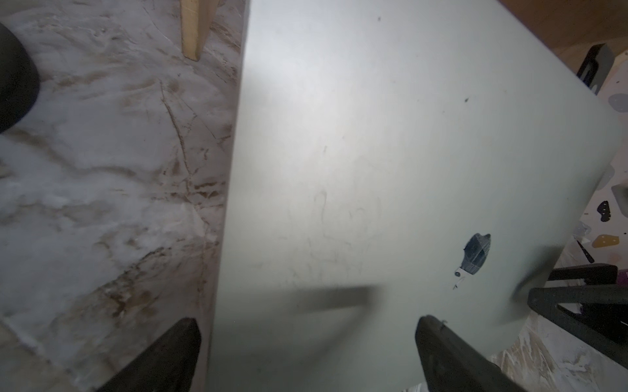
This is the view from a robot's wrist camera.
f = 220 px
what is distance of the spot at (474,140) to the camera around 108 millimetres
I need the depth offset of the spot at (516,311) relative to the spot at (407,108), please. around 112 millimetres
Under 100 millimetres from the camera, the spot at (495,292)? no
Which is closest to the camera between the spot at (74,280) and the spot at (260,232)? the spot at (260,232)
Give an estimate of the distance between the spot at (474,140) and the spot at (485,248). around 74 millimetres
Determine whether the spot at (485,248) is positioned at a distance of less than 200 millimetres from the camera. yes
